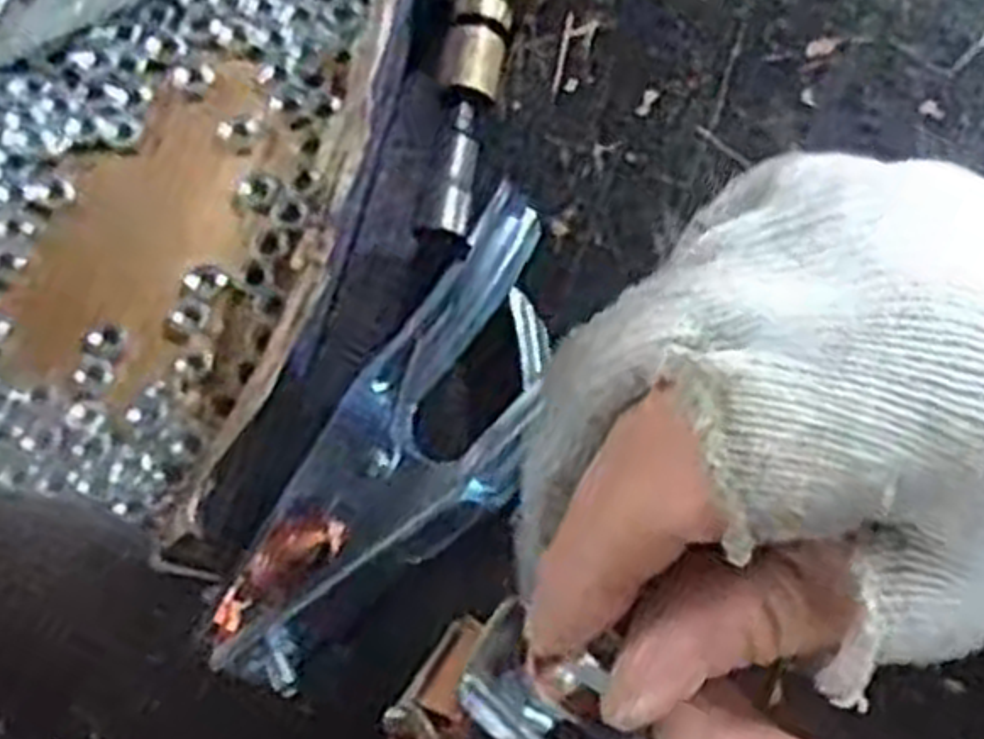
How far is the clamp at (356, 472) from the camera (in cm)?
38.1
